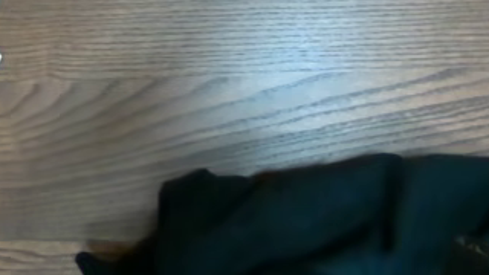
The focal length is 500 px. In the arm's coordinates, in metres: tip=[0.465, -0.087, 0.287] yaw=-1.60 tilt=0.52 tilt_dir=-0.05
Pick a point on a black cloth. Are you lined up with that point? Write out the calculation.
Black cloth: at (289, 260)
Where the gripper would land: (200, 146)
Offset right in the picture ≈ 0.067 m
Offset up in the picture ≈ -0.083 m
Picture right, in the arm's axes = (cos(yaw), sin(yaw)) = (cos(-1.60), sin(-1.60)) = (-0.029, -1.000)
Picture up, in the arm's axes = (-sin(yaw), cos(yaw)) = (1.000, -0.029)
Move = offset right · picture right + offset up · picture up = 0.067 · (-0.029, -1.000) + (-0.083) · (1.000, -0.029) = (-0.085, -0.065) m
Target = tip + move = (0.465, -0.087) + (-0.085, -0.065) = (0.380, -0.152) m
Length of the move = √((-0.085)² + (-0.065)²) = 0.107 m
Lined up (within 0.02 m)? 0.107 ≥ 0.02, so no
